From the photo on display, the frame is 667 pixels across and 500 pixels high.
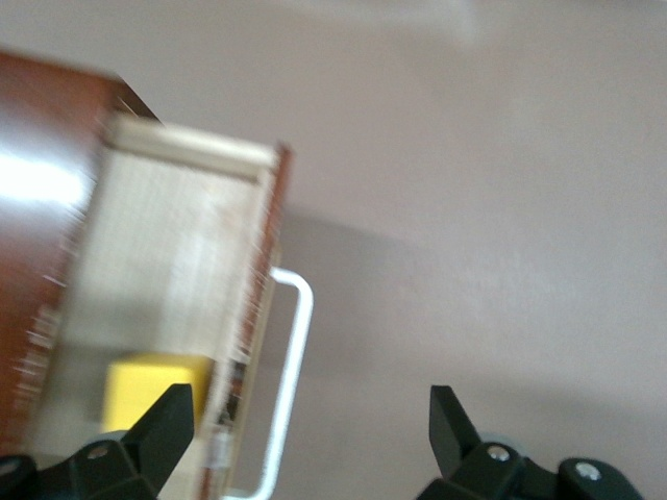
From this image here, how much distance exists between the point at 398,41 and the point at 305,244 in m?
0.266

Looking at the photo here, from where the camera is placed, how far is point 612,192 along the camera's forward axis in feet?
1.570

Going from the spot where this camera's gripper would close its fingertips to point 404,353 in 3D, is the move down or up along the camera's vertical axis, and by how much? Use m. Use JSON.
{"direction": "down", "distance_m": 0.047}

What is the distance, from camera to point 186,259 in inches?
11.24

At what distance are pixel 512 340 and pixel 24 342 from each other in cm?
44.0

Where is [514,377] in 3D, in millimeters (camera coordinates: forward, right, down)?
(450, 199, 138)

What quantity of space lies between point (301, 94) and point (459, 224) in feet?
0.768

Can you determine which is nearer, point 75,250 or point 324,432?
point 75,250

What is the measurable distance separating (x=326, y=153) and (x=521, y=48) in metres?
0.273

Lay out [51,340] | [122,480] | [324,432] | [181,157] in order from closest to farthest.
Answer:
[122,480] < [51,340] < [181,157] < [324,432]

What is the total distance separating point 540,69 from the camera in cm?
48.5

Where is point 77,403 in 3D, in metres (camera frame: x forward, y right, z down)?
(0.258, -0.167, 0.096)

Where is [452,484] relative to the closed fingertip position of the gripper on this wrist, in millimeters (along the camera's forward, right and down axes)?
(-76, 36, -12)

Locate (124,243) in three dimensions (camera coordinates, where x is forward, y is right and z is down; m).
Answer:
(0.274, -0.145, -0.008)

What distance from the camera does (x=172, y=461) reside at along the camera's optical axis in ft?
0.438

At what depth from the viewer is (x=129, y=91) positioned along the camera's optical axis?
25.0 centimetres

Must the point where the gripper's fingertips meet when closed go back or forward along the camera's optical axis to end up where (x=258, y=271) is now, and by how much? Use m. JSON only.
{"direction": "forward", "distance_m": 0.082}

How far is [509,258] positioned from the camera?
0.462 meters

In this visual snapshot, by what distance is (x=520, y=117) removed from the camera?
1.570 feet

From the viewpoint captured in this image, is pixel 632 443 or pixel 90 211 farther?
pixel 632 443

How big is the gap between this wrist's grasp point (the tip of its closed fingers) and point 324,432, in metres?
0.296

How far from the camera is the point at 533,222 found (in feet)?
1.536

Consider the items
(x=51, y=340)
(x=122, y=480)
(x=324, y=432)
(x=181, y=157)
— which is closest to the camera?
(x=122, y=480)

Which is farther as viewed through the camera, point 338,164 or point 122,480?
point 338,164

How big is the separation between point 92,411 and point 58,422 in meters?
0.018

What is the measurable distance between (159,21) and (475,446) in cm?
52.8

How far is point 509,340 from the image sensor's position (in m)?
0.454
